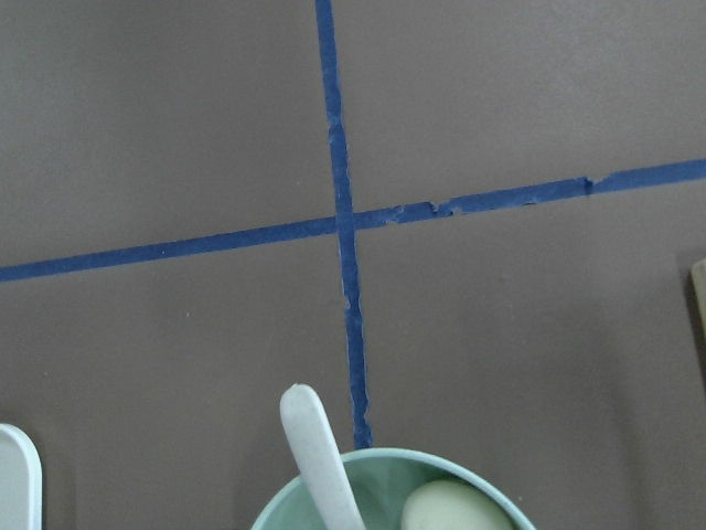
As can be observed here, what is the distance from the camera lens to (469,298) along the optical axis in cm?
26.5

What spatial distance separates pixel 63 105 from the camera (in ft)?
1.139

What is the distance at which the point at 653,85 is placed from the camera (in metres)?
0.261

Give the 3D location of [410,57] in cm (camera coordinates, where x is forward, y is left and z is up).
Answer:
(29.4, -3.3, 11.8)

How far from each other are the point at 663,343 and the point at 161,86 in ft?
1.063

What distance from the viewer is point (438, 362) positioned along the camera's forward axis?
263 millimetres

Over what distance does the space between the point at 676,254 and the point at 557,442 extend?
0.107 metres

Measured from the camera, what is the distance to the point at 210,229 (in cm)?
30.6

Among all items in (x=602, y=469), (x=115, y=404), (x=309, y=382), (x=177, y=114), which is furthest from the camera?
(x=177, y=114)

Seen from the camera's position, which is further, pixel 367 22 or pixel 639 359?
pixel 367 22

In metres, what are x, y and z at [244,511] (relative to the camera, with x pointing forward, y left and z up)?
(0.273, 0.059, -0.133)

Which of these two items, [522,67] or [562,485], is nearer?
[562,485]

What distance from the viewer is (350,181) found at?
0.952 ft

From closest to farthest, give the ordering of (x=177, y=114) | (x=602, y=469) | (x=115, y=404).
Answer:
(x=602, y=469), (x=115, y=404), (x=177, y=114)

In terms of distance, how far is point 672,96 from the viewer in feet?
0.846

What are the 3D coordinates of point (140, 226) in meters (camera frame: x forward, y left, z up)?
(0.317, 0.133, 0.023)

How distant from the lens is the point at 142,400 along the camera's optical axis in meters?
0.298

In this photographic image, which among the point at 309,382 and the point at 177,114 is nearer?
the point at 309,382

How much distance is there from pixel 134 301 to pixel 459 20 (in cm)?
25.3

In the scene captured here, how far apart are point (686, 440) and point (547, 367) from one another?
6.7 cm

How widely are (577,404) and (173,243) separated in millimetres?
240

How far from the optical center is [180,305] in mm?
302

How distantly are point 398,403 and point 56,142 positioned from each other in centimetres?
28.3
